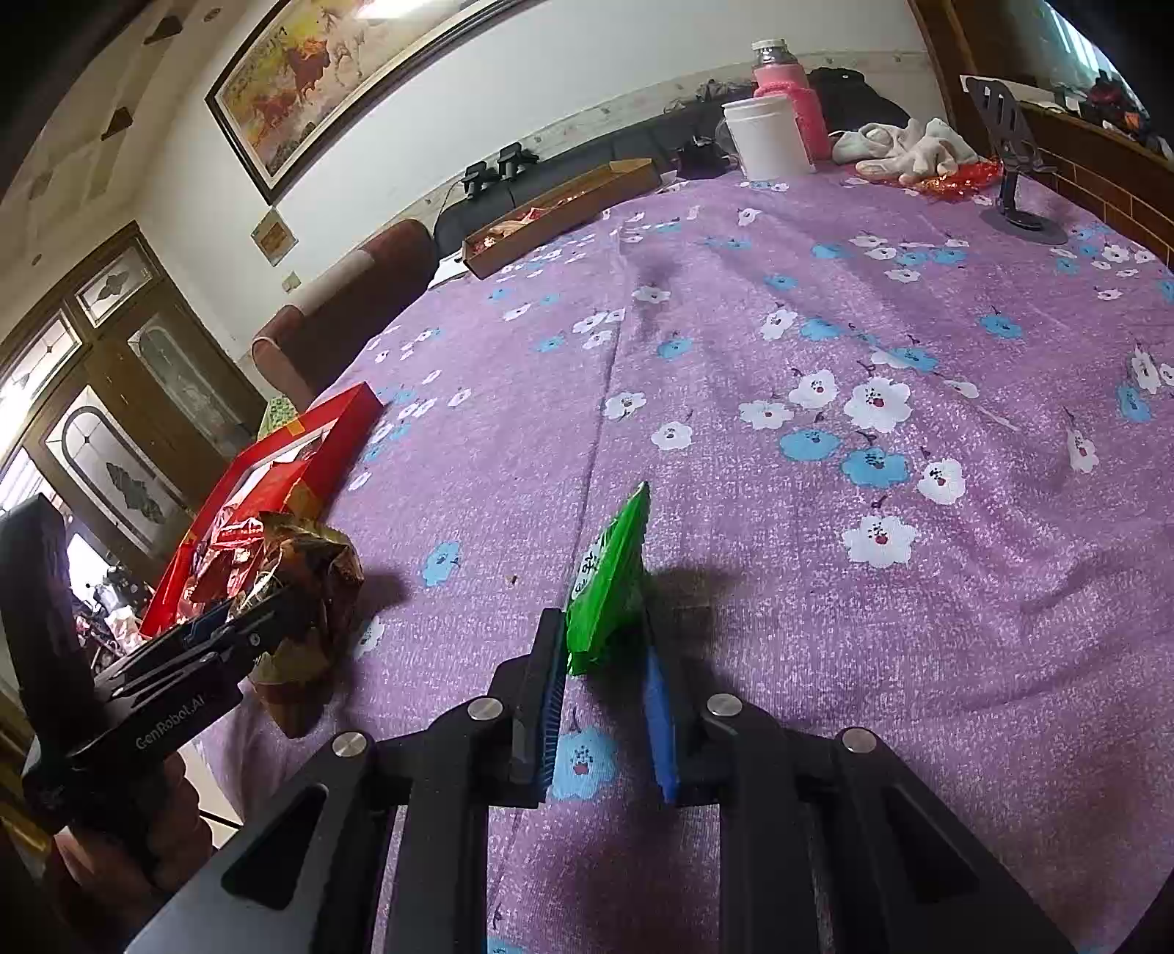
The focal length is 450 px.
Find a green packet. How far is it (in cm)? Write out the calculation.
Pixel: (605, 594)
Endpoints: (589, 670), (626, 503)
Span in the image = √((626 - 589)² + (670 - 503)²) = 171 px
True span ≈ 4.4 cm
Depth = focal length · true span / span in the image = 450 · 4.4 / 171 = 11.6 cm
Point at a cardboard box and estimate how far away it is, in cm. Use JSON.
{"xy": [613, 183], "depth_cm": 50.7}
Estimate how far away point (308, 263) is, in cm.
190.3
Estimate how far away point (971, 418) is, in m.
0.10
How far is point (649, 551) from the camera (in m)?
0.15
